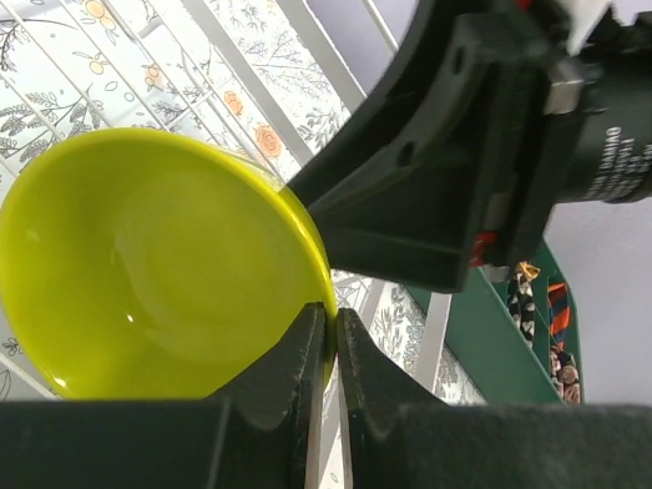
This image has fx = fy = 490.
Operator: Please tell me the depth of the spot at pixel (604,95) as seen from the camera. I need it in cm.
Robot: 15.1 cm.
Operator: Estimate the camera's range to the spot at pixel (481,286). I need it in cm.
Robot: 44.1 cm.
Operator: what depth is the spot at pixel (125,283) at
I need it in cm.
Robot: 17.7 cm.
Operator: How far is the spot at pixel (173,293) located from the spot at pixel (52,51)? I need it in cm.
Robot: 17.4 cm.
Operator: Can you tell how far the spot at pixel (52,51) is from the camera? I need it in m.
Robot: 0.268 m.
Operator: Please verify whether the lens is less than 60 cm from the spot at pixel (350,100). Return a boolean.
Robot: True
